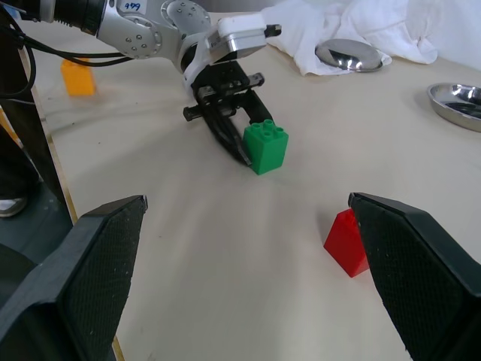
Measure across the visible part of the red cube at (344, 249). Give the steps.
Real span ≈ 4.2 cm
Opposite edges: (335, 219), (352, 276)
Span in pixels = sqrt((352 - 335)^2 + (276 - 219)^2) = 59 px
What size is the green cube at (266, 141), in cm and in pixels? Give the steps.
Real span ≈ 4.7 cm
Opposite edges: (261, 123), (275, 169)
Span in pixels = sqrt((275 - 261)^2 + (169 - 123)^2) = 48 px
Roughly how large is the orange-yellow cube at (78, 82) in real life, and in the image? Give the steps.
Real span ≈ 4.0 cm
Opposite edges: (77, 64), (79, 95)
Span in pixels = sqrt((79 - 77)^2 + (95 - 64)^2) = 31 px
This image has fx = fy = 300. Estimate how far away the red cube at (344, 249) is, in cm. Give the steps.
Depth = focal length * real span / span in pixels = 300 * 4.2 / 59 = 21.4 cm
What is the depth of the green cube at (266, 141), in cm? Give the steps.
Depth = focal length * real span / span in pixels = 300 * 4.7 / 48 = 29.4 cm
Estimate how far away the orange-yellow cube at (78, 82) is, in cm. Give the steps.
Depth = focal length * real span / span in pixels = 300 * 4.0 / 31 = 38.7 cm
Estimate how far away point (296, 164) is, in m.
0.306
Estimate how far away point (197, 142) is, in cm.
32.3
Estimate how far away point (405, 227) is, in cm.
7.2
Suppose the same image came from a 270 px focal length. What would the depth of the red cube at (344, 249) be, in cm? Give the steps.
Depth = focal length * real span / span in pixels = 270 * 4.2 / 59 = 19.2 cm
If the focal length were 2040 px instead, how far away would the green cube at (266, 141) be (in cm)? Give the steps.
Depth = focal length * real span / span in pixels = 2040 * 4.7 / 48 = 199.8 cm
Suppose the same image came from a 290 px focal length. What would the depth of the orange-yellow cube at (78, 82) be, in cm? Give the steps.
Depth = focal length * real span / span in pixels = 290 * 4.0 / 31 = 37.4 cm
